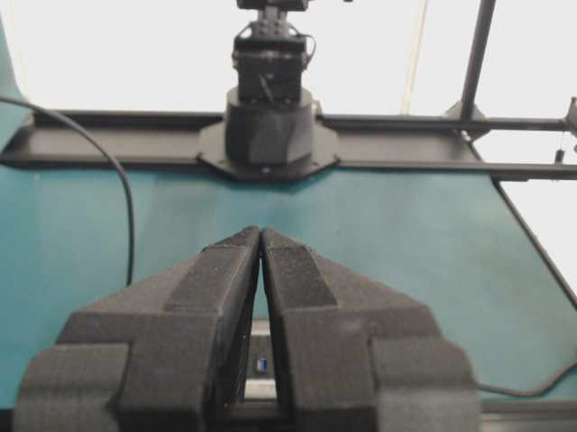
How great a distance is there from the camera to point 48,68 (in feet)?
3.61

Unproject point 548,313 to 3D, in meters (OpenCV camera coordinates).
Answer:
(0.260, 0.098, 0.548)

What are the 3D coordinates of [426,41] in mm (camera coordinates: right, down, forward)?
(272, -312, 1048)

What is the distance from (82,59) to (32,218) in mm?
508

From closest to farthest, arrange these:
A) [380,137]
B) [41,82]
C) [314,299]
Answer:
[314,299] → [380,137] → [41,82]

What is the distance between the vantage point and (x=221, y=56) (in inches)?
42.42

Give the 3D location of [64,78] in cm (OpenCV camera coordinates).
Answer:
(-41.5, -26.0, 111.1)

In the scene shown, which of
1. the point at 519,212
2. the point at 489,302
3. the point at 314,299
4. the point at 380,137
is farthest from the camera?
the point at 380,137

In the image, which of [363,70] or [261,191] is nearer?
[261,191]

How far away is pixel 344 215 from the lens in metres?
0.70

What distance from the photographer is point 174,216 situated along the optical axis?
2.264ft

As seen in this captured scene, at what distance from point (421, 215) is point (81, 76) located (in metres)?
0.74

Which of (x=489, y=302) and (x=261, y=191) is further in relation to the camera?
(x=261, y=191)

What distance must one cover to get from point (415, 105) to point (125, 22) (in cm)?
56.2

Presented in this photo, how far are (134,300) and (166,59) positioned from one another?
3.502 ft

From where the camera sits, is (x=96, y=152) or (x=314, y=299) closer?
(x=314, y=299)

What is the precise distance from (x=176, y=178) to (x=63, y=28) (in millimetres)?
483

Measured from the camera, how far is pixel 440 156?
2.789ft

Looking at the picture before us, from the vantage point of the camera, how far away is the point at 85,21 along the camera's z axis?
105.2cm

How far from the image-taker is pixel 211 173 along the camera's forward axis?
0.79m

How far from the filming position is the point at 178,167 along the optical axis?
2.612 feet

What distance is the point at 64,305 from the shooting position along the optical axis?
549 millimetres

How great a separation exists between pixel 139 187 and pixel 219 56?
422 millimetres
